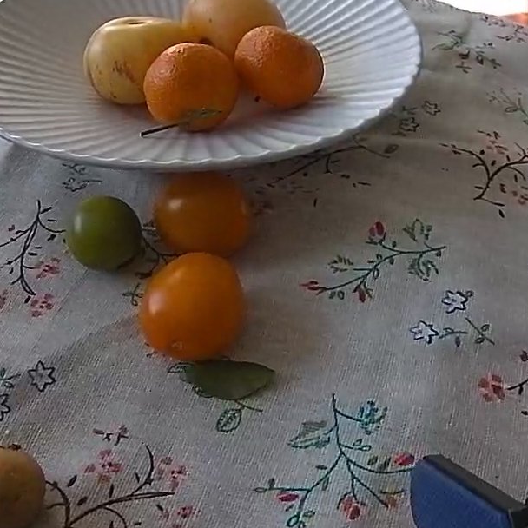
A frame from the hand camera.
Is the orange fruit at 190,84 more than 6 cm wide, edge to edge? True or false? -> false
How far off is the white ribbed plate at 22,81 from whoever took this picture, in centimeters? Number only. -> 27.2
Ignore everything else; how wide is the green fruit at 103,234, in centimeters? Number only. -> 2.7
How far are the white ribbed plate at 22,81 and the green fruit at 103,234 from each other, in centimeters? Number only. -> 10.3
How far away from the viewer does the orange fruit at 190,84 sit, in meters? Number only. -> 0.237
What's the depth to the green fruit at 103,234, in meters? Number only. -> 0.224
